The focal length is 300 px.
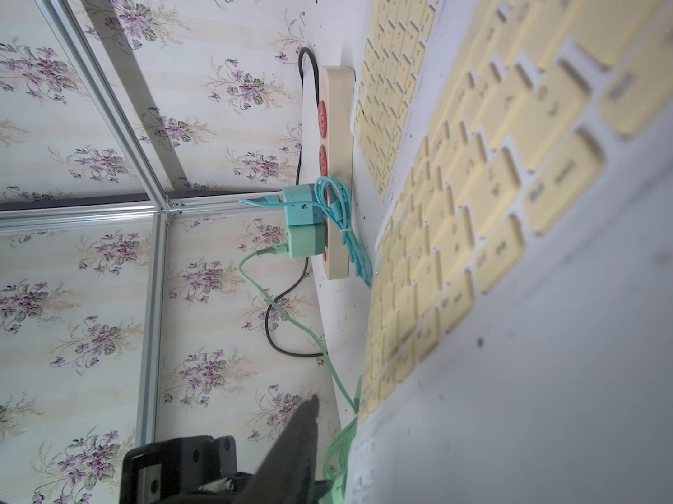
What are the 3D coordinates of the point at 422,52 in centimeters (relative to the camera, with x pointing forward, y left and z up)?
(17.0, -5.1, 10.8)

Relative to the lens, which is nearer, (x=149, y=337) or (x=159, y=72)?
(x=159, y=72)

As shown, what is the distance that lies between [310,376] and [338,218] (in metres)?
0.534

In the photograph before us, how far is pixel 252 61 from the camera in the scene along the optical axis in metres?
0.663

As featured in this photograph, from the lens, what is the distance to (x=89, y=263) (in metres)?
0.833

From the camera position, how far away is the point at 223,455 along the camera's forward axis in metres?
0.218

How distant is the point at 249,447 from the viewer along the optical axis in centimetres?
69.6

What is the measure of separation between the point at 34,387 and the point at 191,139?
1.991 ft

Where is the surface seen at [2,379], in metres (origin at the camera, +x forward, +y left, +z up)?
(0.701, 0.694, -0.248)

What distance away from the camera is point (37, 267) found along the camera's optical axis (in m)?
0.813

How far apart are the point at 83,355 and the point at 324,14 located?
0.825 meters

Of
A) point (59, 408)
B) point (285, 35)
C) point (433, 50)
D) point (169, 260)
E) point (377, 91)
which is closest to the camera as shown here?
point (433, 50)

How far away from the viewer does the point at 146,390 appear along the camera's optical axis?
2.280ft

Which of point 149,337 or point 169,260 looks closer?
point 149,337

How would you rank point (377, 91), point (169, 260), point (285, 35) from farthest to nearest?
point (169, 260)
point (285, 35)
point (377, 91)

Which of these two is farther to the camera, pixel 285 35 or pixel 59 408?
pixel 59 408

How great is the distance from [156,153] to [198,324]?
42.9 centimetres

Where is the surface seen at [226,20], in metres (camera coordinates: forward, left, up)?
(0.595, 0.209, 0.417)

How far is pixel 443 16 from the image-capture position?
0.143m

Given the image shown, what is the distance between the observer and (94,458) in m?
0.658

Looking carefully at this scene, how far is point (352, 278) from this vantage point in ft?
1.375

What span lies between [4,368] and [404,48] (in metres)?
0.973

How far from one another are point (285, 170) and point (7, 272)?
0.707m
